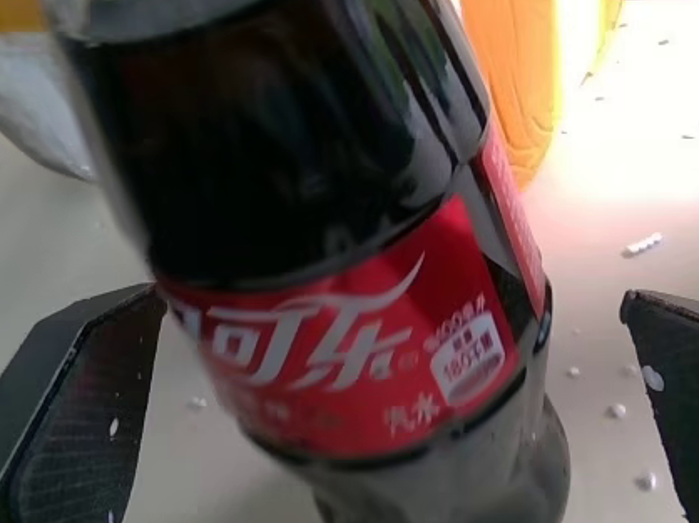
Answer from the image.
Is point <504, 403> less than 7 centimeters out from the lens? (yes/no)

No

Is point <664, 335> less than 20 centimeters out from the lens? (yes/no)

Yes

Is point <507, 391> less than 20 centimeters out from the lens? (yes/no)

Yes

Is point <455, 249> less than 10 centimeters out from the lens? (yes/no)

Yes

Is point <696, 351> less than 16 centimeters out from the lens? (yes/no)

Yes

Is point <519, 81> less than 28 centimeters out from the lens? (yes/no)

Yes

